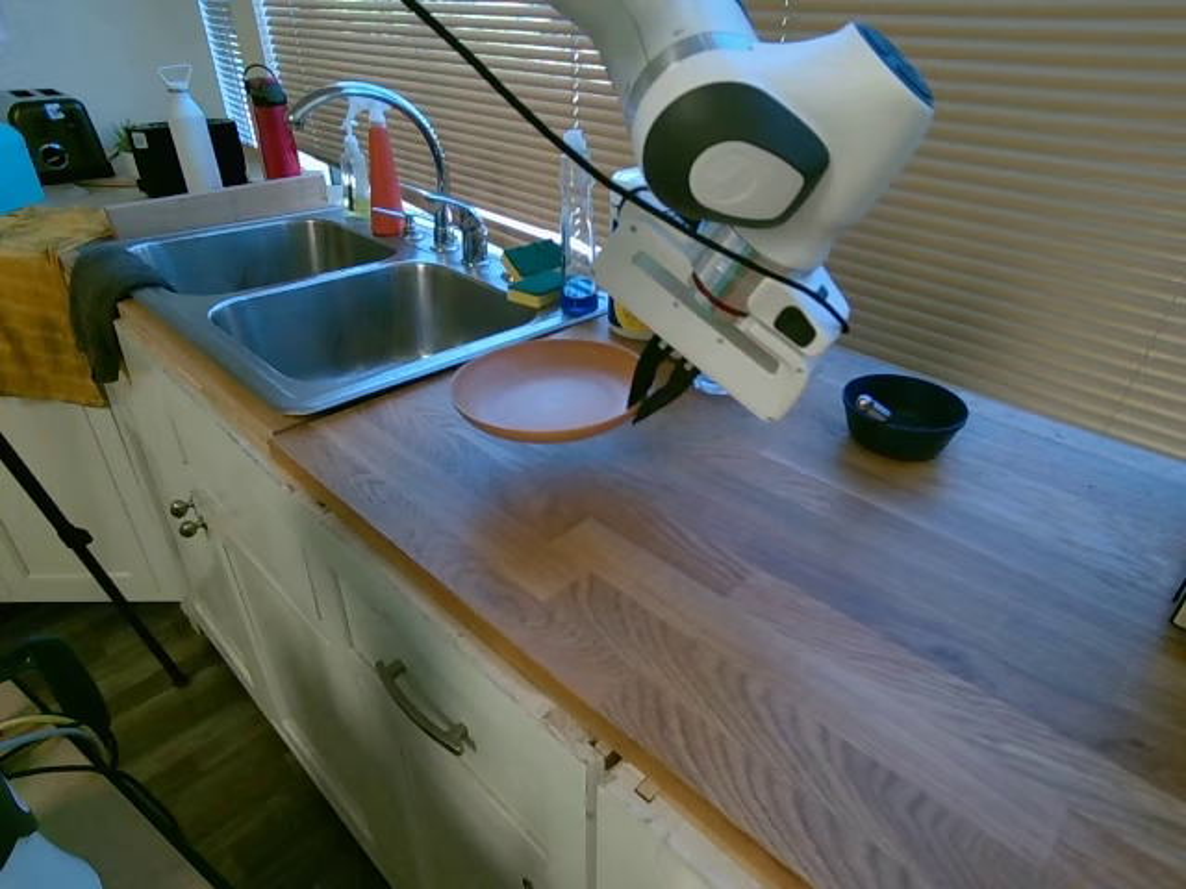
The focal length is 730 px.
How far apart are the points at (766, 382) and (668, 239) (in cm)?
13.1
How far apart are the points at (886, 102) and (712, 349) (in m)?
0.21
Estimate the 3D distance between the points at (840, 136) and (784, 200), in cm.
4.6
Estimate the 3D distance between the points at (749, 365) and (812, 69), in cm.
21.6
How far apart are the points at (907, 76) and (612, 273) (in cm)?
24.8
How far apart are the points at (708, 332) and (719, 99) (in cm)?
20.3
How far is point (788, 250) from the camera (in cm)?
48.4
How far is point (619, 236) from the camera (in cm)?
56.5
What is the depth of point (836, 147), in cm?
42.8
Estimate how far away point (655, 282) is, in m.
0.57
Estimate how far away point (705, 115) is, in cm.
39.3
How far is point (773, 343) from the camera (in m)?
0.53
